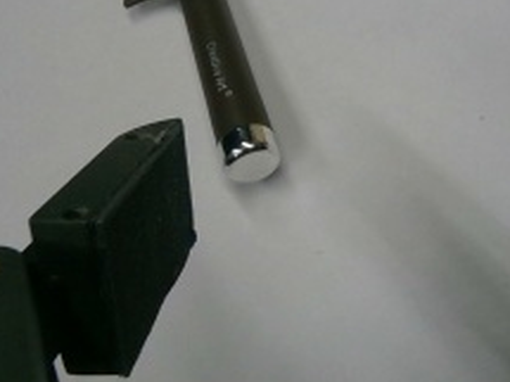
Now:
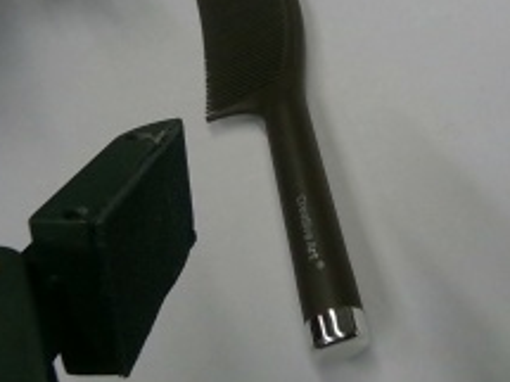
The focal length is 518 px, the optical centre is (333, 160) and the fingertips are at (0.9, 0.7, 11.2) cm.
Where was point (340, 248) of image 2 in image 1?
[249, 83]
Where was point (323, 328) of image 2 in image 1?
[233, 145]
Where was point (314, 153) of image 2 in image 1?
[224, 11]
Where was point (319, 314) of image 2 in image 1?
[228, 133]
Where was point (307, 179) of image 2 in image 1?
[216, 29]
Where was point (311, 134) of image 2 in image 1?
out of view
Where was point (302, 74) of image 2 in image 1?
out of view
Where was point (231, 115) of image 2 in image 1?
out of view
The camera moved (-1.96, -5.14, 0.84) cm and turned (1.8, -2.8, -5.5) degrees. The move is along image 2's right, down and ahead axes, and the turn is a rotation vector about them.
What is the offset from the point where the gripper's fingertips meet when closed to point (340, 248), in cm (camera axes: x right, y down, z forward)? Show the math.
Match in image 1: (249, 83)
Lens distortion: small
Without the rotation = (249, 83) rotated by (-1.8, 2.8, 5.5) degrees = (282, 94)
Parallax in y = 94 - 248 = -154 px
Pixels from centre = 94 - 160 = -66 px
Depth = (focal length · move down - pixels from centre · move ahead) / parallax = (518 · (-5.14) - (-66) · 0.84) / (-154) = (-2662.52 - (-55.44)) / (-154) = -2607.08 / (-154) = 16.9 cm
Right of the camera = (x - centre x) · depth / focal length = (340 - 333) · 16.9 / 518 = 0.2 cm
Down from the camera = (y - centre y) · depth / focal length = (248 - 160) · 16.9 / 518 = 2.9 cm
Offset = (right, down, depth) - fingertips = (0.2, 2.9, 16.9) - (0.9, 0.7, 11.2) = (-0.7, 2.2, 5.7) cm
Would the fingertips close on that exact spot? no
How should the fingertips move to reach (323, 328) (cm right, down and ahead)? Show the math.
Match in image 1: (233, 145)
Lens distortion: small
Without the rotation = (233, 145) rotated by (-1.8, 2.8, 5.5) degrees = (260, 153)
Parallax in y = 153 - 328 = -175 px
Pixels from centre = 153 - 160 = -7 px
Depth = (focal length · move down - pixels from centre · move ahead) / parallax = (518 · (-5.14) - (-7) · 0.84) / (-175) = (-2662.52 - (-5.88)) / (-175) = -2656.64 / (-175) = 15.2 cm
Right of the camera = (x - centre x) · depth / focal length = (323 - 333) · 15.2 / 518 = -0.3 cm
Down from the camera = (y - centre y) · depth / focal length = (328 - 160) · 15.2 / 518 = 4.9 cm
Offset = (right, down, depth) - fingertips = (-0.3, 4.9, 15.2) - (0.9, 0.7, 11.2) = (-1.2, 4.2, 4.0) cm
Would the fingertips close on that exact spot? no
